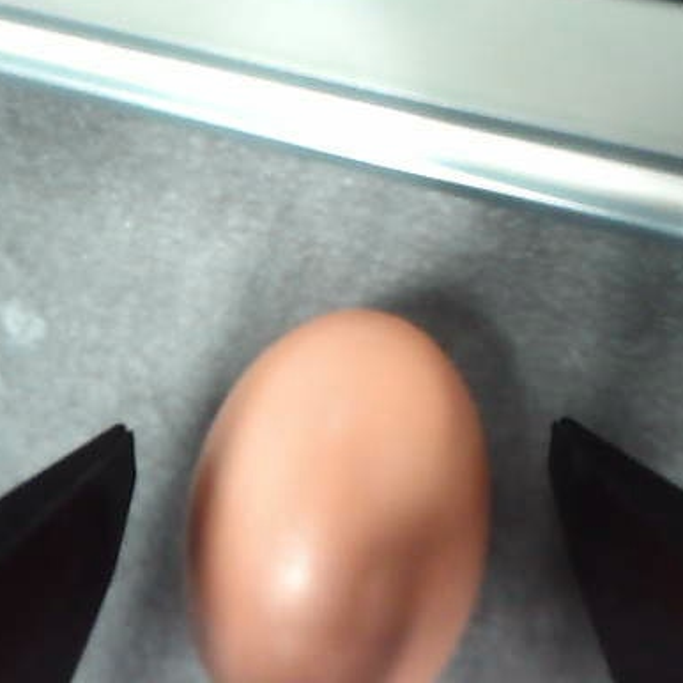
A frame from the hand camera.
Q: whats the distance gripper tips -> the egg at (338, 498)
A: 19 millimetres
